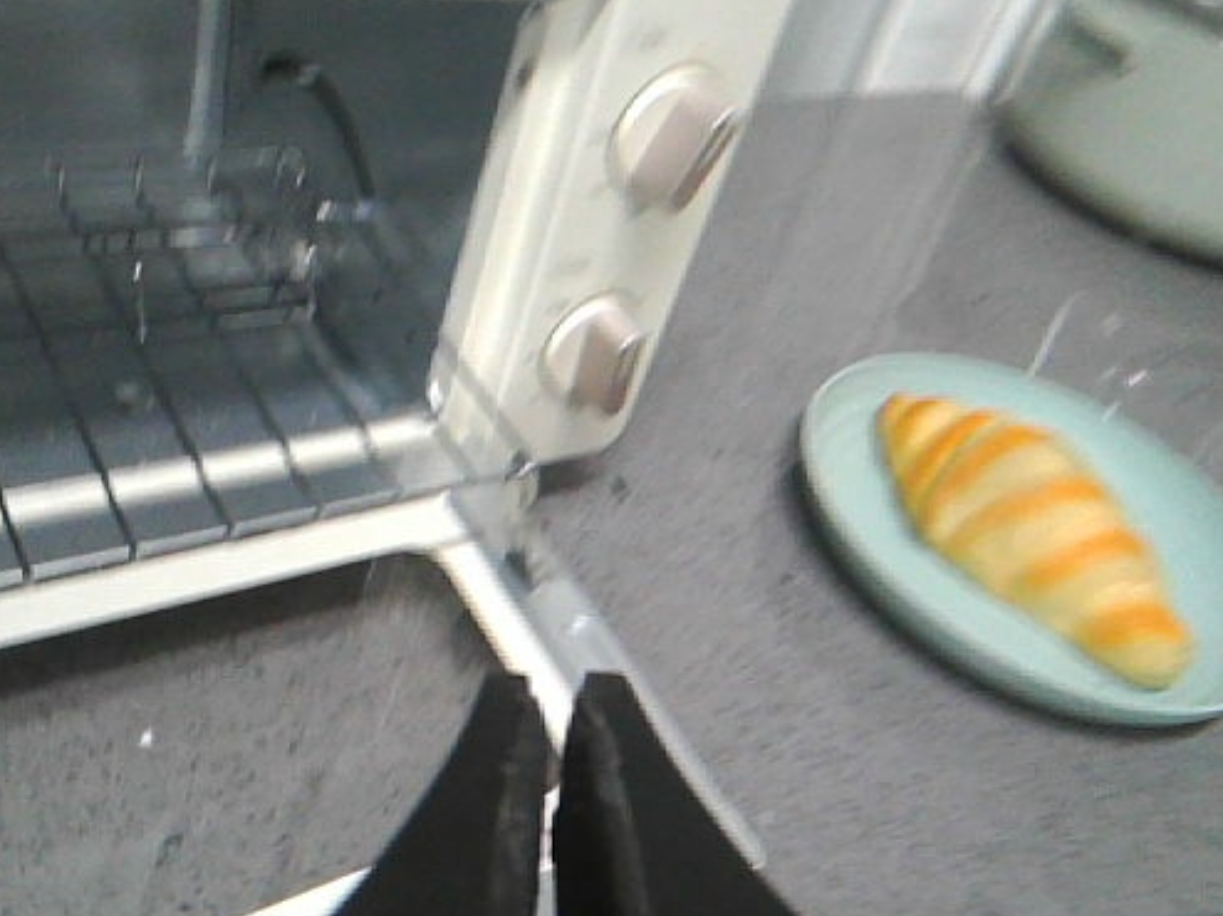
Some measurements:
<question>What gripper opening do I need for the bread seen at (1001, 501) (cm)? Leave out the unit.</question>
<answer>6.1</answer>
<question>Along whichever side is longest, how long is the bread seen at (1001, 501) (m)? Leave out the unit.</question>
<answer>0.145</answer>
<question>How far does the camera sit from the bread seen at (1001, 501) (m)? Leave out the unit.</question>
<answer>0.466</answer>
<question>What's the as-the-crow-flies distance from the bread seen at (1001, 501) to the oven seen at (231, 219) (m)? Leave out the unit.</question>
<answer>0.314</answer>
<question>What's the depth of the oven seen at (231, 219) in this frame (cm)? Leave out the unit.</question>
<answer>47.0</answer>
